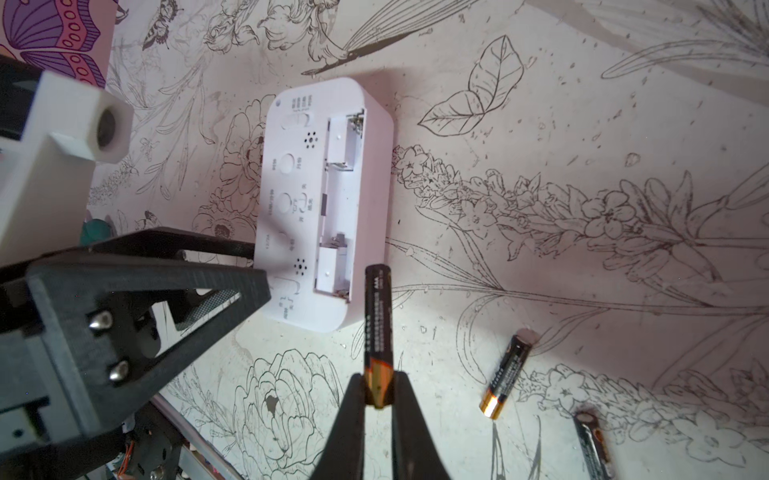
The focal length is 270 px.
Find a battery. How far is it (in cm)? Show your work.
Location: (500, 387)
Edge pixels: (486, 416), (523, 340)
Size in pixels = √((523 - 486)² + (416 - 340)²) = 85 px
Real size ≈ 4.4 cm
Depth = focal length · real size / size in pixels = 270 · 4.4 / 85 = 14.0 cm
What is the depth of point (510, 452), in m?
0.148
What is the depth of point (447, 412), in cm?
16.4
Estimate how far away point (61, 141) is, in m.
0.121
